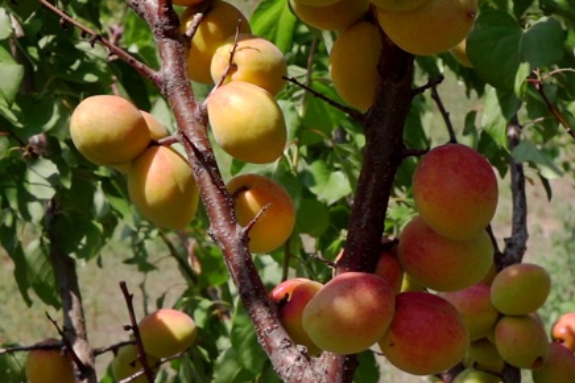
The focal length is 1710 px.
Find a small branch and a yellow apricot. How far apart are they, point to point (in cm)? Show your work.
Small branch: at (330, 101), depth ≈ 87.1 cm
Yellow apricot: at (356, 64), depth ≈ 88.1 cm
Offset across the image ≈ 2.4 cm
Depth offset = 88.1 - 87.1 = 1.0 cm
Distance = √(offset across the image² + depth offset²) = √(2.4² + 1.0²) = 2.6 cm
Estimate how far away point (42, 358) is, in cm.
133.9
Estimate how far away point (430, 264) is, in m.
0.879
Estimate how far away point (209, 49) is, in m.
0.936
